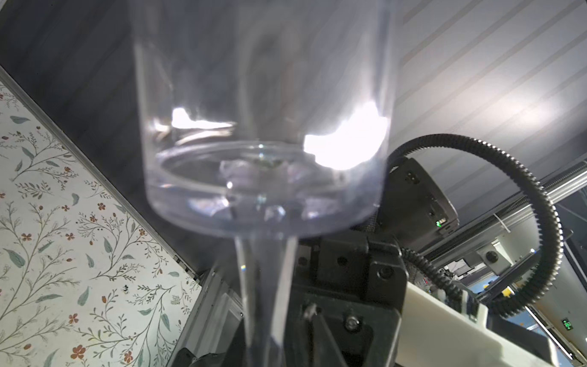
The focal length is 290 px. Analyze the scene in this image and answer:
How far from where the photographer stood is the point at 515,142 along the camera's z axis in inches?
24.08

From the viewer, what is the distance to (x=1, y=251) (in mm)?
399

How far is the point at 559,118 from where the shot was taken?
592 mm

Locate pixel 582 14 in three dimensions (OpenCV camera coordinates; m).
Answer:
(0.516, -0.285, 0.524)

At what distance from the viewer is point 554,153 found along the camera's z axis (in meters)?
0.618

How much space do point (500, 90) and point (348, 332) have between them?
2.027 ft

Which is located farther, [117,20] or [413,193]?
[117,20]

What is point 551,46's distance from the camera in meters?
0.544

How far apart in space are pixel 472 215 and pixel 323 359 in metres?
0.721

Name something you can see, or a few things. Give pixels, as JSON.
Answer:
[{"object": "bowl", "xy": [266, 89]}]

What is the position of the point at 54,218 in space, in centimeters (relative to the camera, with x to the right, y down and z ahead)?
(-41.8, 5.6, 48.4)

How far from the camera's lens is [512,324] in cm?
16.8

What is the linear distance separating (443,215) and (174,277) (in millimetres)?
584

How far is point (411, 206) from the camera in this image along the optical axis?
222 millimetres

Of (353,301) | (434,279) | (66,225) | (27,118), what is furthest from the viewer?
(27,118)

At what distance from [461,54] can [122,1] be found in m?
0.673

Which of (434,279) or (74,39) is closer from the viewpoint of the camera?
(434,279)

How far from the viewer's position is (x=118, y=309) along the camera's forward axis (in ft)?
1.630
